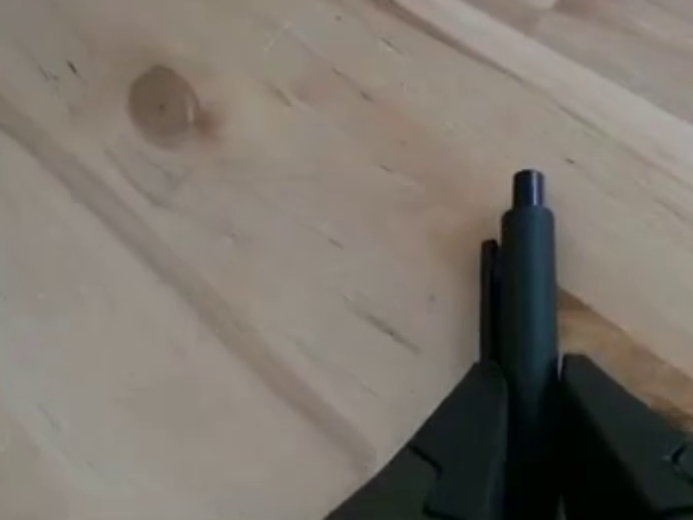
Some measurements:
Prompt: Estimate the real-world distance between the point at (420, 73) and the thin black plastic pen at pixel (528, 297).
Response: Roughly 6 cm in a straight line.

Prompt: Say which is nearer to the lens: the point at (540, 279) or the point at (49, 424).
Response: the point at (540, 279)

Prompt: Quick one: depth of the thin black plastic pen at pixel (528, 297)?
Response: Maybe 10 cm.

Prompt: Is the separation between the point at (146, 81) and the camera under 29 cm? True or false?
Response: True

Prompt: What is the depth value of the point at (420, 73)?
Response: 14 cm from the camera.

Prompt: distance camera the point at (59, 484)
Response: That's 12 cm.

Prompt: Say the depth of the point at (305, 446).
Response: Approximately 11 cm.

